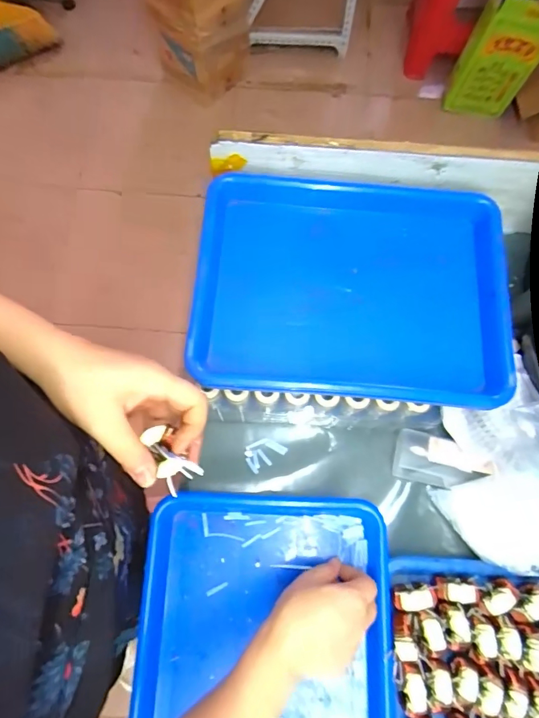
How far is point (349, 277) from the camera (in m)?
0.453
